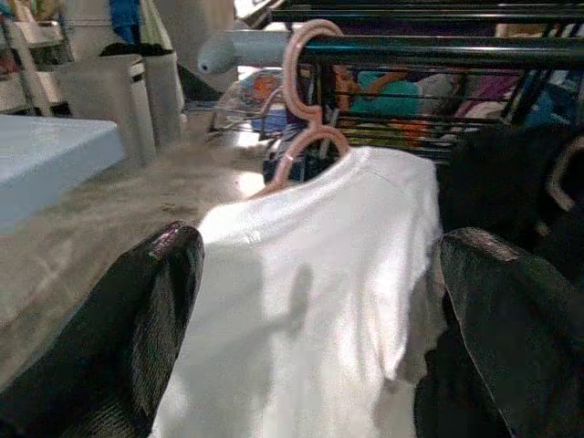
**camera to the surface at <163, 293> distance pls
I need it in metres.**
Around 0.074 metres.

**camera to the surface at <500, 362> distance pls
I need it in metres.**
Around 0.076 metres.

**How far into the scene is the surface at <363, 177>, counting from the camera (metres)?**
Around 0.325 metres.

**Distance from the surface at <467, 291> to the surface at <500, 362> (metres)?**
Around 0.017 metres.

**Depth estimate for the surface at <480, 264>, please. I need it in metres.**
Around 0.082 metres.

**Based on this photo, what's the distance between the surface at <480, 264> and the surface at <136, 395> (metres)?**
Around 0.074 metres.

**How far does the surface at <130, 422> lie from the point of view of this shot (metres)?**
Around 0.065 metres.

